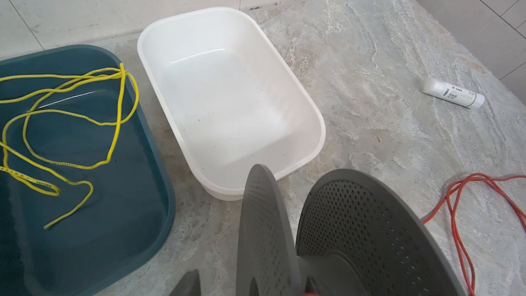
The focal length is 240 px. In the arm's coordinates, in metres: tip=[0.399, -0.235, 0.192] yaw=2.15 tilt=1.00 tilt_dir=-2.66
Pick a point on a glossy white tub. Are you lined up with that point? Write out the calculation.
Glossy white tub: pixel (322, 129)
Going straight down, the gripper lands at: (223, 291)
Offset right in the image: about 0.102 m
Offset up in the image: about 0.151 m
Image right, in the arm's axes = (cos(yaw), sin(yaw)) = (cos(2.15), sin(2.15)) = (-0.547, 0.837)
Image up, in the arm's axes = (-sin(yaw), cos(yaw)) = (-0.837, -0.547)
Move = offset right * image right + offset up * image up = 0.102 * (-0.547, 0.837) + 0.151 * (-0.837, -0.547) = (-0.182, 0.003) m
Goal = tip + move = (0.399, -0.235) + (-0.182, 0.003) = (0.217, -0.232) m
Distance to move = sqrt((-0.182)^2 + 0.003^2) = 0.182 m
Lined up (within 0.02 m)? 0.182 >= 0.02, so no
